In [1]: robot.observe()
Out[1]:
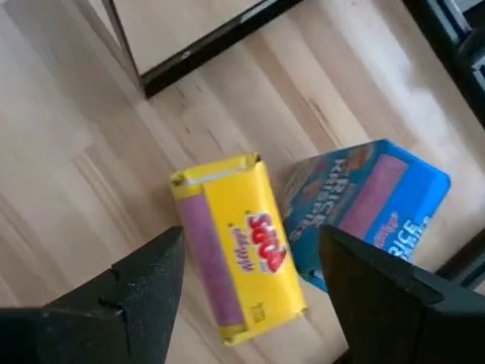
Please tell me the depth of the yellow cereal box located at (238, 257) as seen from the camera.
Roughly 14.3 cm.
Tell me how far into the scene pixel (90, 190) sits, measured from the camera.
Roughly 24.0 cm.
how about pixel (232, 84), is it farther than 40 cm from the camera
No.
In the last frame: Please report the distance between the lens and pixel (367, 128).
Roughly 28.6 cm.
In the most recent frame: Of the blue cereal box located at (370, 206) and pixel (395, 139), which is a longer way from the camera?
Pixel (395, 139).
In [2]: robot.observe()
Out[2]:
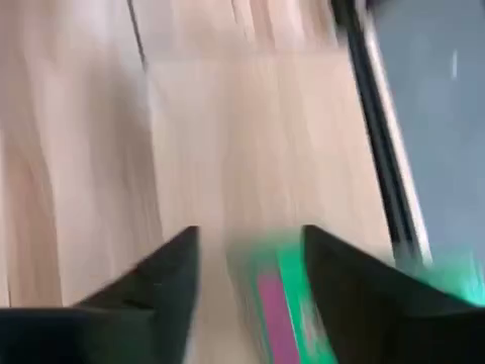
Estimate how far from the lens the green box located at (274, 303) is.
Roughly 26.5 cm.
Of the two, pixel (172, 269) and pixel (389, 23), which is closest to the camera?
Pixel (172, 269).
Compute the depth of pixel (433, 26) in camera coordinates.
Roughly 155.7 cm.
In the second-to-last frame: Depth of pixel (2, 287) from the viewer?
Roughly 22.6 cm.
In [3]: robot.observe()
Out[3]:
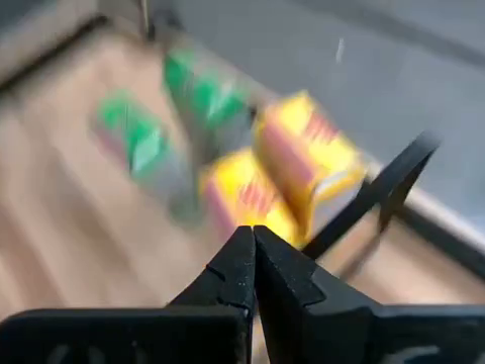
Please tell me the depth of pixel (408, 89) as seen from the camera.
Roughly 129.3 cm.
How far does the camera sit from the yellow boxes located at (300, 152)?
Roughly 20.6 cm.
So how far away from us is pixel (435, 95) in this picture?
Roughly 126.0 cm.
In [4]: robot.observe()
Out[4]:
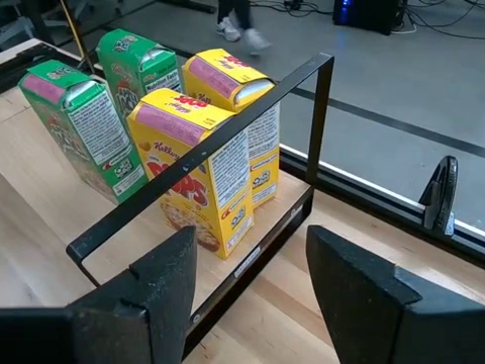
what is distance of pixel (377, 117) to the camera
Roughly 188.1 cm.
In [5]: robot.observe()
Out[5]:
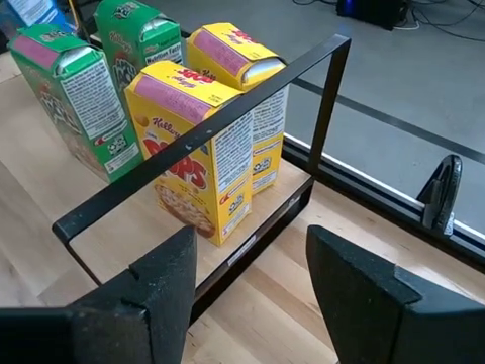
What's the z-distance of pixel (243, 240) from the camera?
Roughly 27.1 cm.
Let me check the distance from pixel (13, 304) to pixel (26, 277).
Roughly 2.6 cm.
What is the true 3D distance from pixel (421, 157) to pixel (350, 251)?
Roughly 177.4 cm.
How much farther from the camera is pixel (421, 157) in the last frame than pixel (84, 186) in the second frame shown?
134.2 cm.
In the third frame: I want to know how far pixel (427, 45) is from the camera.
Roughly 139.6 cm.
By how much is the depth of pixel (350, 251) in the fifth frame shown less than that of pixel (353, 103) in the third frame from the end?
121.6 cm.
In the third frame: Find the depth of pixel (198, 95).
Roughly 25.0 cm.
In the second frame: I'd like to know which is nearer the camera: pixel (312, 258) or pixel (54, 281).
Pixel (312, 258).
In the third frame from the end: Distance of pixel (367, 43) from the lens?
Roughly 145.0 cm.
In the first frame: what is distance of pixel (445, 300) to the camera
Roughly 6.3 cm.
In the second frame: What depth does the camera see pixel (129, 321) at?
Roughly 4.7 cm.
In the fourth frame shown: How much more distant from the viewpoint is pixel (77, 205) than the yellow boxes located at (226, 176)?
Roughly 11.2 cm.
